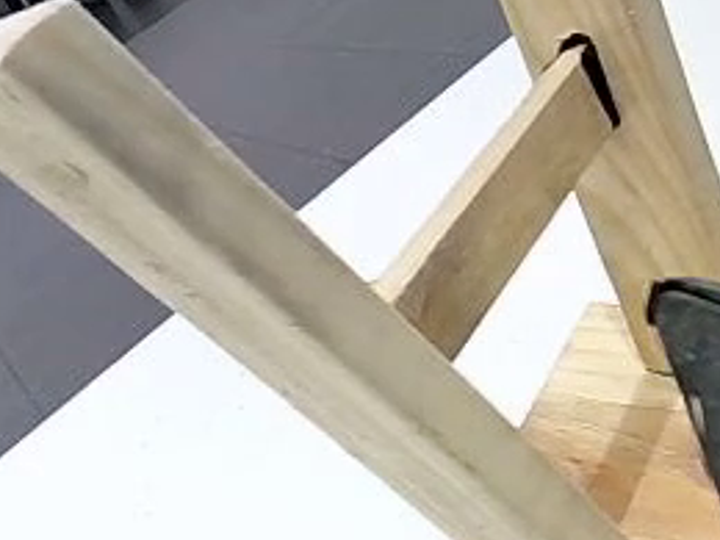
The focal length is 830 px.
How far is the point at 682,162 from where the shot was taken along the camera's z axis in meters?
0.24

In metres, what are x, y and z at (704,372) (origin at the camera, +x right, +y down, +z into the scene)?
(0.035, 0.011, 0.088)

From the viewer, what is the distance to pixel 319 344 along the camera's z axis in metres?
0.16

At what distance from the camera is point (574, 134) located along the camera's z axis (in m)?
0.24

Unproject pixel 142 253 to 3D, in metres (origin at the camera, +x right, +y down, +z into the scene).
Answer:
(-0.038, -0.003, 0.143)

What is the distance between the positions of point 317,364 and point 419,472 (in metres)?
0.04

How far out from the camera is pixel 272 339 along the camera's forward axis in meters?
0.16

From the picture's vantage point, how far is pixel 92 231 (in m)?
0.14

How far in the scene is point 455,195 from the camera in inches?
8.18

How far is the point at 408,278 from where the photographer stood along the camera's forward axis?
0.631 ft

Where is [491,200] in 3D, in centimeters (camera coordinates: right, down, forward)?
(3.2, -1.7, 20.8)

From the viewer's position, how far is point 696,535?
255mm

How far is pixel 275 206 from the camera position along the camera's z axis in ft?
0.49
